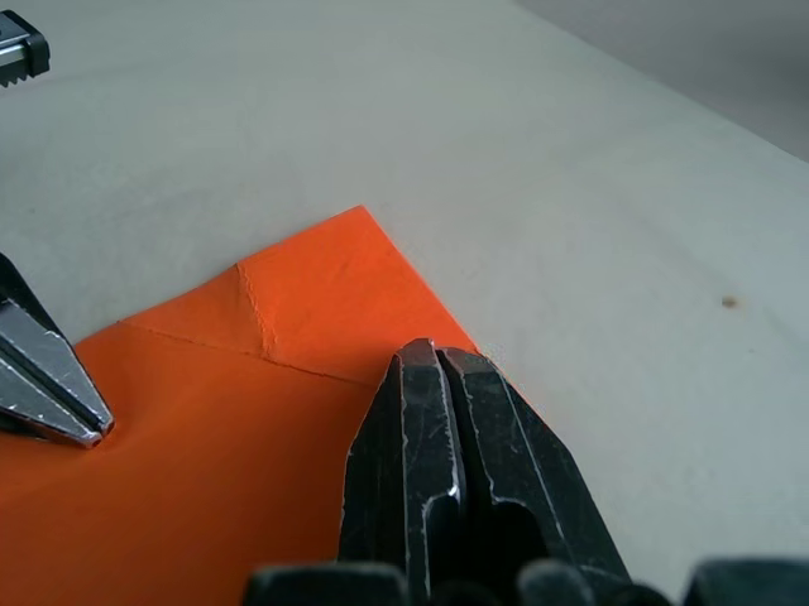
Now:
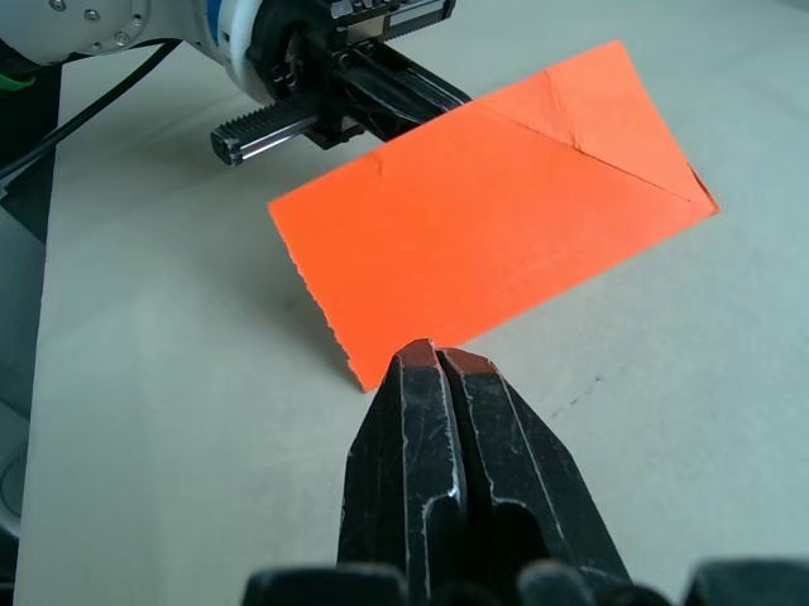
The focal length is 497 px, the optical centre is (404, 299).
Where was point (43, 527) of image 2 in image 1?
out of view
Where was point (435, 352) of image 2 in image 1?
on the gripper
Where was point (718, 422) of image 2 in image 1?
out of view
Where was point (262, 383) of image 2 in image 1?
out of view
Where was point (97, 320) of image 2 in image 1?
out of view
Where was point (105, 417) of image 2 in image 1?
out of view
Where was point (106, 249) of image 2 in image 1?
out of view
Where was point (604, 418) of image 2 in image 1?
out of view
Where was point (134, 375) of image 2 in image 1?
out of view
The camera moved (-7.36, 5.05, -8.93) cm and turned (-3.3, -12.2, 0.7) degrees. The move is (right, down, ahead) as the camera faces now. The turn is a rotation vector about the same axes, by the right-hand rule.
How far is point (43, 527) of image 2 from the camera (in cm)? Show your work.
Match in image 1: out of view, so can't triangulate
Depth by eye ≈ 16.9 cm
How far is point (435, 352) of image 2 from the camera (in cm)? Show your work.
Match in image 1: it moves with the camera, so can't triangulate
Depth by eye ≈ 8.8 cm
